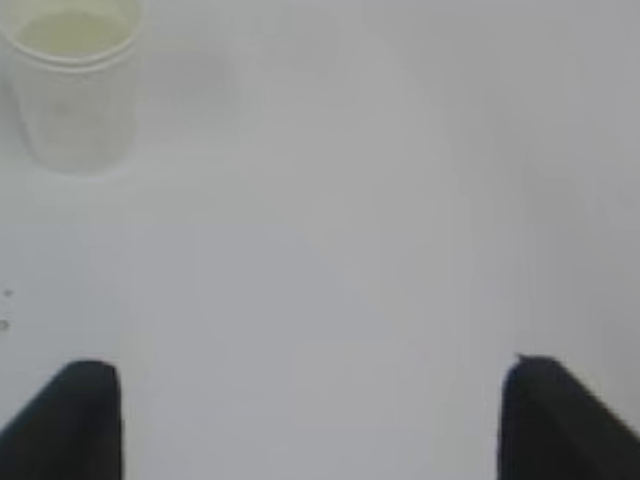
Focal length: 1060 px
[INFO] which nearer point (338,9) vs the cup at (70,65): the cup at (70,65)
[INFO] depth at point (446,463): 447 millimeters
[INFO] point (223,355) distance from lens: 470 millimeters
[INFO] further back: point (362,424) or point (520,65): point (520,65)
